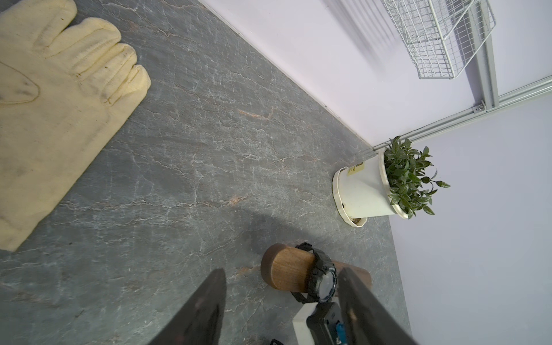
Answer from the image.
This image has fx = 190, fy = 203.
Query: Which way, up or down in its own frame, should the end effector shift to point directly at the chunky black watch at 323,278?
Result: Down
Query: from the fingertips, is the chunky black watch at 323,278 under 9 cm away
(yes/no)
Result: No
